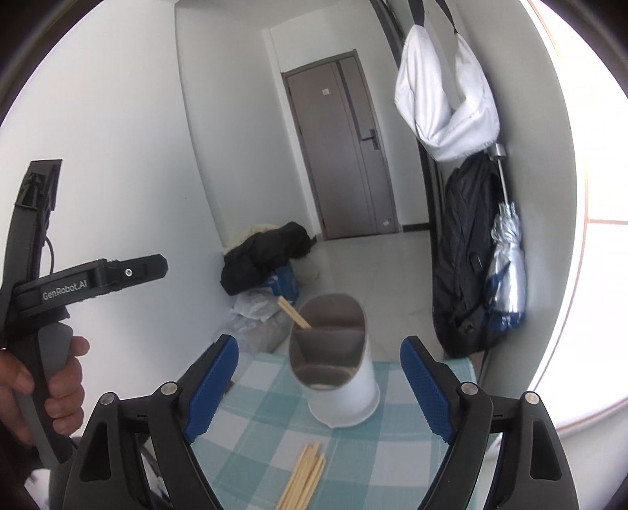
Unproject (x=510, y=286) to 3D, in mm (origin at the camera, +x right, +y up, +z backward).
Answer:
(320, -24, -316)

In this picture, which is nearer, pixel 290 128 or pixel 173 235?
pixel 173 235

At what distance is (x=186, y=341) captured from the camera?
41.11 inches

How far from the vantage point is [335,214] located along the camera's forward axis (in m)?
2.590

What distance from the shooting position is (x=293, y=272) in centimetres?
159.4

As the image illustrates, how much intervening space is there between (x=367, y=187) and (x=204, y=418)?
2.501 m

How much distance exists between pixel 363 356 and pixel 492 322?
0.954 ft

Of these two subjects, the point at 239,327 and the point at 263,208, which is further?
the point at 263,208

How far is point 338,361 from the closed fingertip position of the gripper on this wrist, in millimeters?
219

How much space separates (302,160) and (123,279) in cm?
254.2

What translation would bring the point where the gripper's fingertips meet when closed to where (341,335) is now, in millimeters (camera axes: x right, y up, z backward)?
(25, -47, -182)

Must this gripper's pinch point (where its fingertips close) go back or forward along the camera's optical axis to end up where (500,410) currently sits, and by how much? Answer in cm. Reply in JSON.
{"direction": "back", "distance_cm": 7.3}

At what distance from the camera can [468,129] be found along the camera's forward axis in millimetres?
287

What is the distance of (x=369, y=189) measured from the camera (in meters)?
2.339

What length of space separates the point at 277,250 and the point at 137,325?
0.794 m

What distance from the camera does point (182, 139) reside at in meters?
1.027

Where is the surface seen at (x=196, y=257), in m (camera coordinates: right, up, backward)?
(-0.658, 0.078, -1.159)

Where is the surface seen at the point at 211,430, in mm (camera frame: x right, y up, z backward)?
(-193, -280, -328)

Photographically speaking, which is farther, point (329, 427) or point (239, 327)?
point (239, 327)

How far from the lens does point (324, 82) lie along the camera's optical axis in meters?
1.905

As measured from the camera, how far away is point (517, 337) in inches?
13.99

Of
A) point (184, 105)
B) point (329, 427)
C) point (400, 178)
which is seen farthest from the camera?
point (400, 178)

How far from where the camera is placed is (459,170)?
0.406 m

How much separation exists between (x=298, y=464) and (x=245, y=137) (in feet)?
6.334

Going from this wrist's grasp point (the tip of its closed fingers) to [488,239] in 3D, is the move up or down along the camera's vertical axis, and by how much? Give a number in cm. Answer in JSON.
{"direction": "up", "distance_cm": 9.7}

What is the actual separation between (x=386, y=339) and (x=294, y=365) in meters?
0.837

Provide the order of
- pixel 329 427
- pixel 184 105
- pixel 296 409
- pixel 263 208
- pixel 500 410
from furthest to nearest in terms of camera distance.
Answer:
pixel 263 208, pixel 184 105, pixel 296 409, pixel 329 427, pixel 500 410
